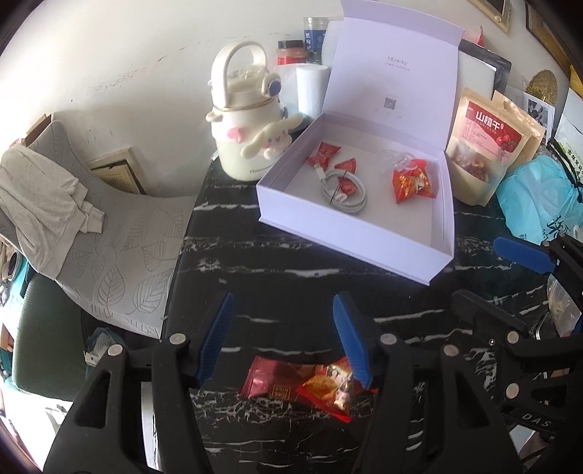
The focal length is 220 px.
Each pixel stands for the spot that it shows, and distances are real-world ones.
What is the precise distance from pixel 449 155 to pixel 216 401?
1.446 ft

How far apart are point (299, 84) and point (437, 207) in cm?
31.5

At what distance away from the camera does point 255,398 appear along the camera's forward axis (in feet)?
0.52

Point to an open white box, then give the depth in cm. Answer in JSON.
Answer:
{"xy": [350, 233], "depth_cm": 21.3}

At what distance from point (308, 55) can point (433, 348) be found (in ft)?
1.65

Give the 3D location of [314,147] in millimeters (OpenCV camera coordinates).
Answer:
(49, -142, 345)

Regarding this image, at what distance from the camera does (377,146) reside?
0.33m

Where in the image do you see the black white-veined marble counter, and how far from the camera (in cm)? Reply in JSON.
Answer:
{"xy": [255, 263], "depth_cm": 23.9}

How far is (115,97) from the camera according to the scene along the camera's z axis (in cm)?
44.5

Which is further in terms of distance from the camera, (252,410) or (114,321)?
(114,321)

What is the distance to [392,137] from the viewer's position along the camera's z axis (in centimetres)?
30.8

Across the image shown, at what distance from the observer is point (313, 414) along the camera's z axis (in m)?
0.15

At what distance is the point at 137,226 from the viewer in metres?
0.62

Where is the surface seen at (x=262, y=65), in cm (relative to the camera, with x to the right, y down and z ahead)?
(-2.8, -22.0, 23.0)

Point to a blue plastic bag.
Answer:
[539,197]

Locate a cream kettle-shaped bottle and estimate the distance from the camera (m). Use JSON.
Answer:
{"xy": [244, 146], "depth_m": 0.247}

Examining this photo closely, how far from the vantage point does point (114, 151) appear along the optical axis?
0.60m

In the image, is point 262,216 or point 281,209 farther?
point 262,216

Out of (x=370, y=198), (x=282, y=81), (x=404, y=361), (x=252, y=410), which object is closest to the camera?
(x=404, y=361)

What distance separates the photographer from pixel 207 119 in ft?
0.75

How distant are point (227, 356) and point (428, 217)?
0.973ft
